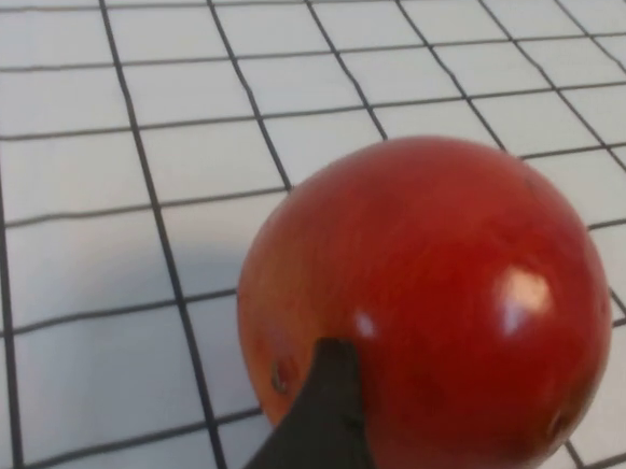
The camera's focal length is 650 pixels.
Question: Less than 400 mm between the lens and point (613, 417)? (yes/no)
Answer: yes

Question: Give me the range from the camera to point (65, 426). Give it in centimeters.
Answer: approximately 17 cm

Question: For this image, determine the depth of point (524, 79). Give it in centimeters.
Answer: approximately 32 cm

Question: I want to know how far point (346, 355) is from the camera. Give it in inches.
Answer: approximately 4 in

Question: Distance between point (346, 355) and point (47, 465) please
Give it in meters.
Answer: approximately 0.10 m

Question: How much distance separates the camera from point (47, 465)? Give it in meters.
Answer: approximately 0.16 m

